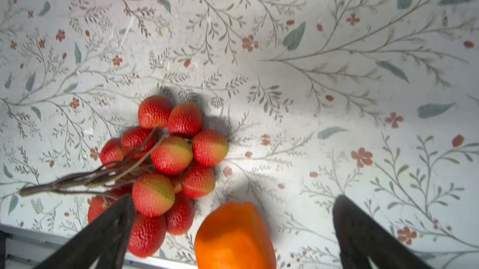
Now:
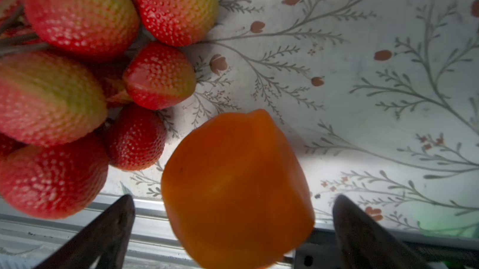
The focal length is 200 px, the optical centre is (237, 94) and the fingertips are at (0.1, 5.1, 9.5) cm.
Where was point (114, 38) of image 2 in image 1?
[183, 167]
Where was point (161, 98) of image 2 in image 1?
[198, 193]
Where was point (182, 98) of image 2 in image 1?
[208, 193]
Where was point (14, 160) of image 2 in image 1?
[134, 222]
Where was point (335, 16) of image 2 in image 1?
[287, 153]
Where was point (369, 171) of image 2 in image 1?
[318, 247]
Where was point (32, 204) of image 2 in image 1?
[137, 246]
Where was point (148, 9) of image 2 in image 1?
[198, 153]
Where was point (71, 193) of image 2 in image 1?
[153, 242]
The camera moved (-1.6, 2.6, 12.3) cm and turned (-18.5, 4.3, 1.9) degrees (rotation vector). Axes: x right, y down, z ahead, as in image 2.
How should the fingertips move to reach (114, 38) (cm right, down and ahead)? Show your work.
Match in image 1: (183, 167)
Lens distortion: small, but non-square pixels can throw off triangulation
Depth: about 8.7 cm
Right of the camera = (x - centre x) * depth / focal length = (114 - 237) * 8.7 / 200 = -5.4 cm
Down from the camera = (y - centre y) * depth / focal length = (38 - 94) * 8.7 / 200 = -2.4 cm
Offset = (right, down, depth) - fingertips = (-5.4, -2.4, 8.7) - (0.1, 5.1, 9.5) = (-5.5, -7.5, -0.8) cm
If I closed now, would that point be between the fingertips? no
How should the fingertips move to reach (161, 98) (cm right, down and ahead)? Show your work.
Match in image 1: (198, 193)
Lens distortion: small
With the camera's turn undone = (198, 193) rotated by (18.5, -4.3, -1.9) degrees = (189, 124)
Disparity in x = 189 - 161 = 28 px
Pixels from centre = 189 - 237 = -48 px
Depth = (focal length * move right - pixels from centre * move ahead) / disparity = (200 * (-1.6) - (-48) * 12.3) / 28 = (-320 - (-590.4)) / 28 = 270.4 / 28 = 9.7 cm
Right of the camera = (x - centre x) * depth / focal length = (161 - 237) * 9.7 / 200 = -3.7 cm
Down from the camera = (y - centre y) * depth / focal length = (98 - 94) * 9.7 / 200 = 0.2 cm
Offset = (right, down, depth) - fingertips = (-3.7, 0.2, 9.7) - (0.1, 5.1, 9.5) = (-3.8, -4.9, 0.2) cm
If I closed now, would that point be between the fingertips? no
